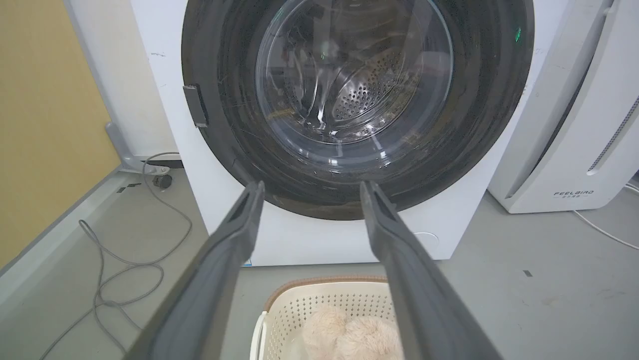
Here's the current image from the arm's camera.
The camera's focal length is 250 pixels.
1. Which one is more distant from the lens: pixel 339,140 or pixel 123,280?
pixel 123,280
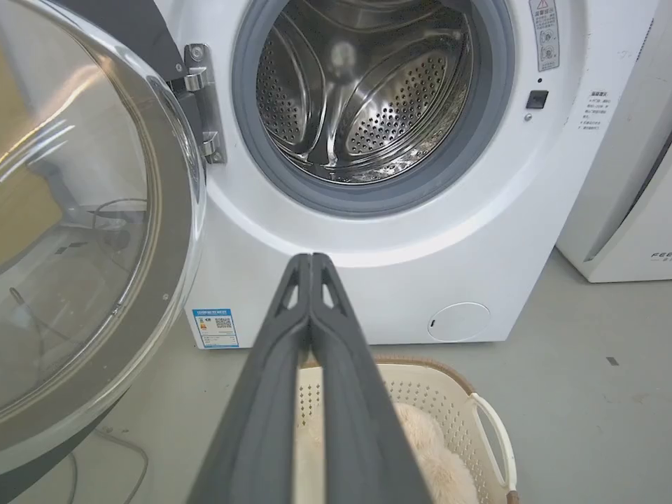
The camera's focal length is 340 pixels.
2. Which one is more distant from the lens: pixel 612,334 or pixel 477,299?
pixel 612,334
